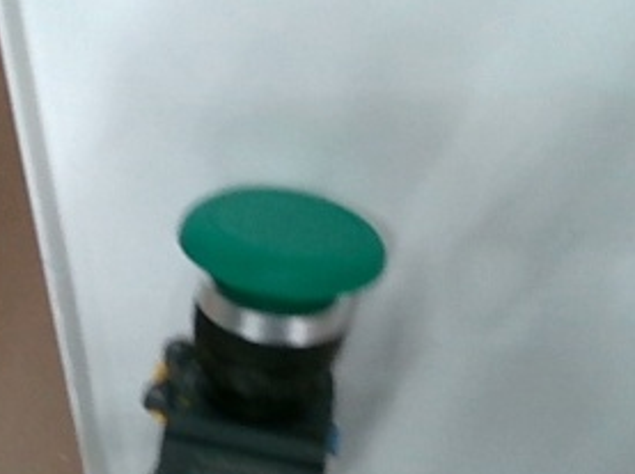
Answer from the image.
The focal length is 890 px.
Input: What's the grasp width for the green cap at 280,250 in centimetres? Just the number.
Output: 5.1
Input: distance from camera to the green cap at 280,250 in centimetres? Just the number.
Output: 21.9
